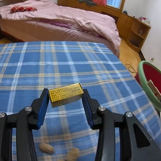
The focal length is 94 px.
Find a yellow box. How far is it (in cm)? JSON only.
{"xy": [66, 94], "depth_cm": 10.4}
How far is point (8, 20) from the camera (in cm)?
110.5
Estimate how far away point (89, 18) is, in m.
1.132
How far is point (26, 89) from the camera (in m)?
0.191
